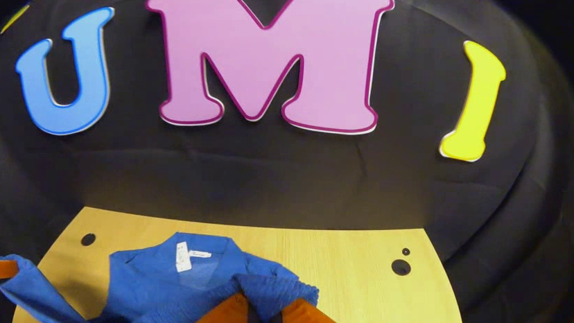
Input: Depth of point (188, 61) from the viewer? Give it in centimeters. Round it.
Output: About 27 centimeters from the camera.
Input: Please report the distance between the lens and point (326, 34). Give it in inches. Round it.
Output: 10 inches from the camera.
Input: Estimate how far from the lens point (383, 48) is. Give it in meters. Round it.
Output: Point (383, 48) sits about 0.26 meters away.
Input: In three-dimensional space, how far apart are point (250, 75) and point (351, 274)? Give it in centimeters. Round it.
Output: I get 47 centimeters.
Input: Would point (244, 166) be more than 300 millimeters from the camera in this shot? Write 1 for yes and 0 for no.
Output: 1
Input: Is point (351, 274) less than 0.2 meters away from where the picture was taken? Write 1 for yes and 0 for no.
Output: 0
